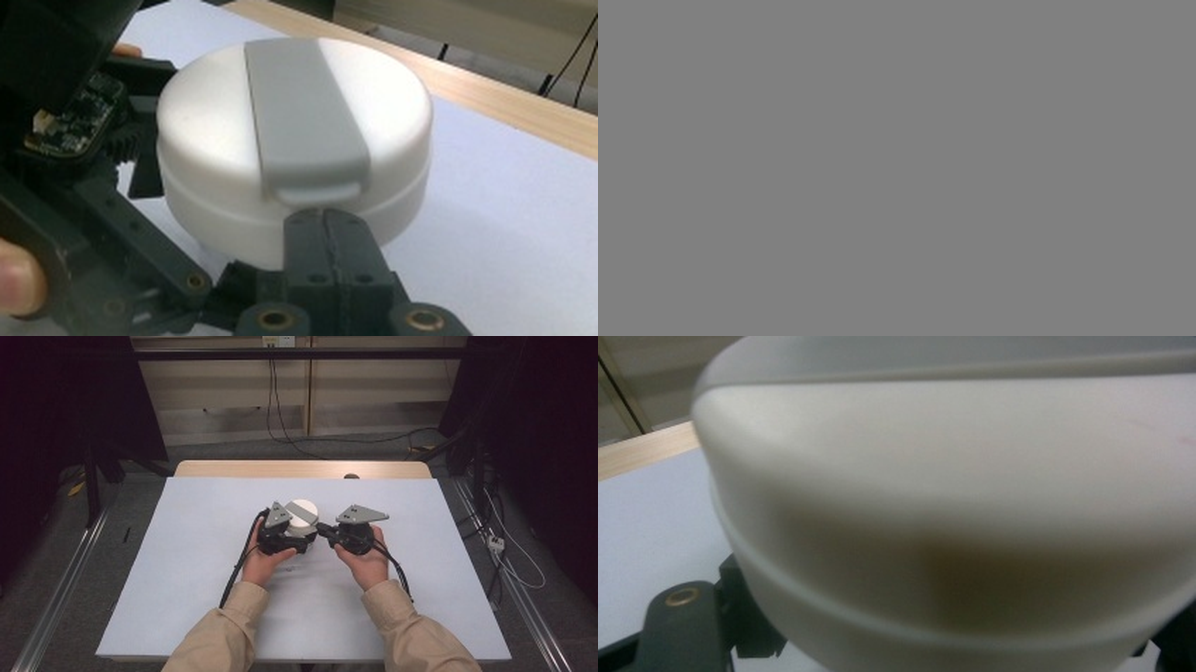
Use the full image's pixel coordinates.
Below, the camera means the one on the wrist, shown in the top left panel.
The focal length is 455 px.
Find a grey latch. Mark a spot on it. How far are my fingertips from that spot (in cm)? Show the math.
Where the fingertips would meet: pixel (316, 245), depth ≈ 11.2 cm
Grey latch: pixel (305, 116), depth ≈ 9.9 cm
Forward = object depth − fingertip depth = 9.9 − 11.2 = -1.3 cm
Right of the fingertips ≈ -0.3 cm
Down from the fingertips ≈ -2.9 cm
Total distance = √(forward² + right² + down²) = √((-1.3)² + (-0.3)² + (-2.9)²) = 3.2 cm
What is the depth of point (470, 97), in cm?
39.5
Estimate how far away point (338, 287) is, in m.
0.075
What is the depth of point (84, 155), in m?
0.125
